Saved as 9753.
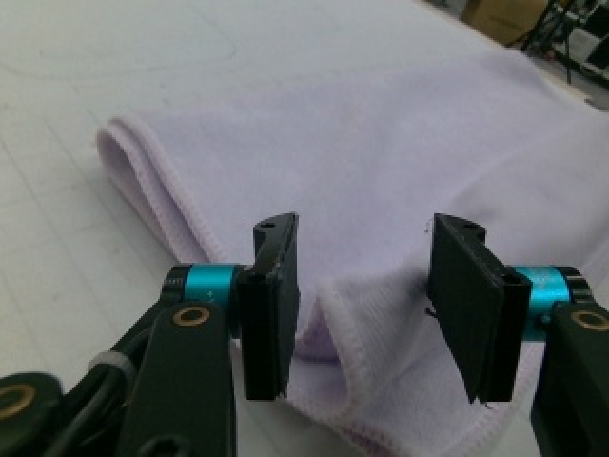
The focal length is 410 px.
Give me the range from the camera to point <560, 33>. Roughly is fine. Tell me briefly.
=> The depth is 275 centimetres.
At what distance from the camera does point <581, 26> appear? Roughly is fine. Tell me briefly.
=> It's 287 centimetres away.
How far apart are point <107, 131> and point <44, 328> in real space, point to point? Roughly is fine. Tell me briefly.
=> Straight line: 8 centimetres.
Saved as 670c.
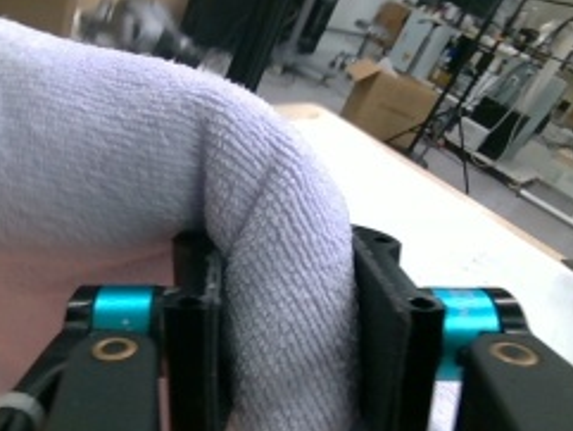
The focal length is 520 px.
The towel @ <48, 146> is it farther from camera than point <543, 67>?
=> no
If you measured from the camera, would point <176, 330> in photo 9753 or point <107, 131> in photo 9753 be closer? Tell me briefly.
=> Closer: point <176, 330> in photo 9753
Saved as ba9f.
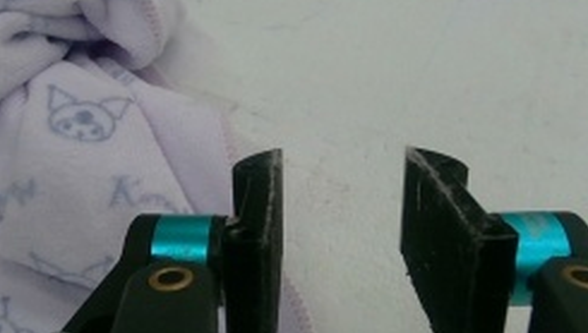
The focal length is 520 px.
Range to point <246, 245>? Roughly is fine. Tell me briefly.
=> The depth is 7 centimetres.
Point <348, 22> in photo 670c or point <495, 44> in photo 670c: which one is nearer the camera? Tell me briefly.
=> It's point <495, 44> in photo 670c.
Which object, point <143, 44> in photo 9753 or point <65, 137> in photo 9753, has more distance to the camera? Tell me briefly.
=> Probably point <143, 44> in photo 9753.
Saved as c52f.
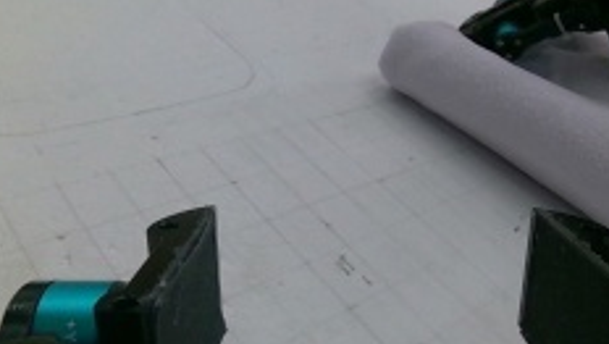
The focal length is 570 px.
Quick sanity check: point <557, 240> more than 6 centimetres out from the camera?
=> yes
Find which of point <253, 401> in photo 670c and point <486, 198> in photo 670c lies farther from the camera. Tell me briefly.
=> Point <486, 198> in photo 670c is further.
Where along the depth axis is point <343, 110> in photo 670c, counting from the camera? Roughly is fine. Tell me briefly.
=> I'd estimate 329 centimetres.
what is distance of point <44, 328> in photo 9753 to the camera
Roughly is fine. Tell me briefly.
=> I'd estimate 13 centimetres.
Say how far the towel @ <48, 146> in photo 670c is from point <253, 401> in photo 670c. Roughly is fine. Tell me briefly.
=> roughly 5 centimetres
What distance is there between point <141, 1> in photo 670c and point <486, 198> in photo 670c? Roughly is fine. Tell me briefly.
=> Best guess: 217 centimetres.
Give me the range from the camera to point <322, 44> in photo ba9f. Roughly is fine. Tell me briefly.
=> 29 centimetres, roughly.
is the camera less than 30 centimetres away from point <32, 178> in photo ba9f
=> yes
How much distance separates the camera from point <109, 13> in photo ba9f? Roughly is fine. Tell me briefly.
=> Somewhere near 20 centimetres.
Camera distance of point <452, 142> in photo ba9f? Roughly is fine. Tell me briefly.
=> Point <452, 142> in photo ba9f sits about 24 centimetres away.
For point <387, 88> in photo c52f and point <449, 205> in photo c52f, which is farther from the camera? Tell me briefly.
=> My answer is point <387, 88> in photo c52f.
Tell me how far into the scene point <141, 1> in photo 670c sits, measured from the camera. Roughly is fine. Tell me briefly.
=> I'd estimate 255 centimetres.
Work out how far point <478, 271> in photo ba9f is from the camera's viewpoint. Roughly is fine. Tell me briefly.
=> Approximately 7 centimetres.
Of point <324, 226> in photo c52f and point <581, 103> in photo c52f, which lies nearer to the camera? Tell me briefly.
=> Point <324, 226> in photo c52f is nearer the lens.
